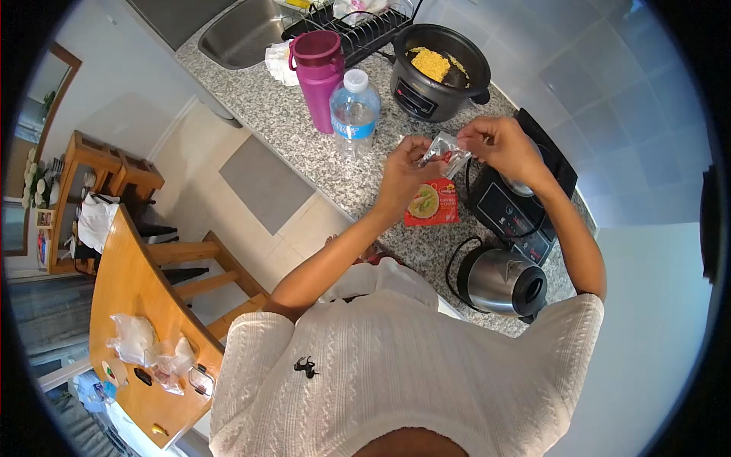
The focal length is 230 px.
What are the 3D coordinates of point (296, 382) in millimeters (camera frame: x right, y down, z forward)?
(-60, 147, 176)

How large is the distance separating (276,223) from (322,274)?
1067 millimetres

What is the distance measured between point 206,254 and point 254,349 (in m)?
1.109

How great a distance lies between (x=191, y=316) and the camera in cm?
51.5

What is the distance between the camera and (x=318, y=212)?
1.281m

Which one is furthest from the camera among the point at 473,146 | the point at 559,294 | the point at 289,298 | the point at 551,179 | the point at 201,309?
the point at 201,309

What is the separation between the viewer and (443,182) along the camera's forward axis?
491mm

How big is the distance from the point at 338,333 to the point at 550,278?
663 mm

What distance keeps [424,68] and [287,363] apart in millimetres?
560

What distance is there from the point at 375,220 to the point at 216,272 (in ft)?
4.307

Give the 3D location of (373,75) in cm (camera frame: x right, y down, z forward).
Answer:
(3.3, -38.4, 51.5)

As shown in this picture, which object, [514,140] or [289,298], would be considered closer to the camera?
[514,140]

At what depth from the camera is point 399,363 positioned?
20.6 cm

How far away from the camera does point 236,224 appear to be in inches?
50.68

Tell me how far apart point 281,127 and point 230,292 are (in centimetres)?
105.9

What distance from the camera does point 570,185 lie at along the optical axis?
1.575ft

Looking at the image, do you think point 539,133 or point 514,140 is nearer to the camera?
point 514,140

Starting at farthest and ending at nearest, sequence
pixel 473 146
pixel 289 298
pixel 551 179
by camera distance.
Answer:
pixel 289 298 → pixel 473 146 → pixel 551 179

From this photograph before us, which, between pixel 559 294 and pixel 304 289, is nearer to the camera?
pixel 304 289

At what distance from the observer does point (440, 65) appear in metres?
0.406

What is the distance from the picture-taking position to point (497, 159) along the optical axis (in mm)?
230

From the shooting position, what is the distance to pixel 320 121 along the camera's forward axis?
1.521 feet

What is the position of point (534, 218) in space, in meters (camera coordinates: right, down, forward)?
(0.429, -0.017, 0.465)
